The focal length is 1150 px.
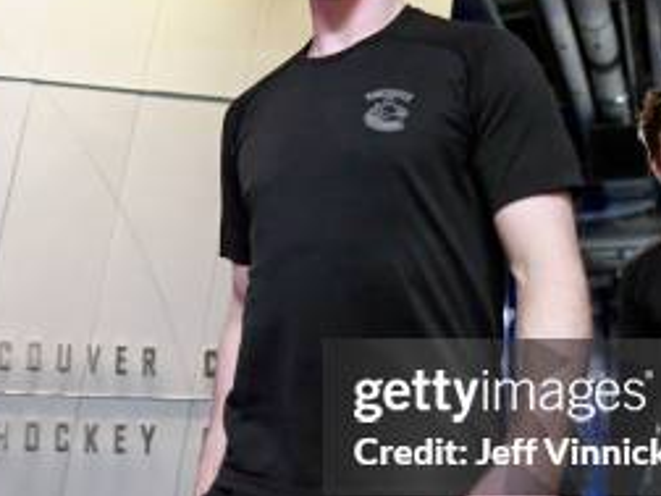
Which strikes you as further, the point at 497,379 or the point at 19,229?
the point at 19,229

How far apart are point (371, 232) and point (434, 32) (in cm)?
24

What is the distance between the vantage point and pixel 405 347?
1197mm

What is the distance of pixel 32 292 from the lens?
11.9ft

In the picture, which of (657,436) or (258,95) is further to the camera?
(657,436)

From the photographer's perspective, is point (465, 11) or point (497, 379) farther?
point (465, 11)

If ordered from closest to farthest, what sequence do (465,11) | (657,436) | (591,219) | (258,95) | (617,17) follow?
(258,95) → (657,436) → (465,11) → (617,17) → (591,219)

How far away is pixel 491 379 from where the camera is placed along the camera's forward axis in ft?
4.01

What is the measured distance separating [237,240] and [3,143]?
7.75 feet

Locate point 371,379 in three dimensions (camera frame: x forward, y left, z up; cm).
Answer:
(121, -4, -14)

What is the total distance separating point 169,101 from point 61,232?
1.89ft

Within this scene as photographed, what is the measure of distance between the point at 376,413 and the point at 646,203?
1190cm

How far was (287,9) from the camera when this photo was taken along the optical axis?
3963mm

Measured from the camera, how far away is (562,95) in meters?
9.42

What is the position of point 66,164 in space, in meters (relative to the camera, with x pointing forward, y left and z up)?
(3.69, 0.86, 0.27)

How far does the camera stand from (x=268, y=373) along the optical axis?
1.25 metres

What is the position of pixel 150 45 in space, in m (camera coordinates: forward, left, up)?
(3.83, 0.60, 0.68)

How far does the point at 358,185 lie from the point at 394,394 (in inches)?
8.6

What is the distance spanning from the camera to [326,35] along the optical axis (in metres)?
1.35

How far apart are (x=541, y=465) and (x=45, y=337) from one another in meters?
2.76

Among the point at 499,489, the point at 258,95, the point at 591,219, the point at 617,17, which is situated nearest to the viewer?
the point at 499,489

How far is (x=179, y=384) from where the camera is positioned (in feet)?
12.3

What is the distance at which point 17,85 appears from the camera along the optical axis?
12.0 feet
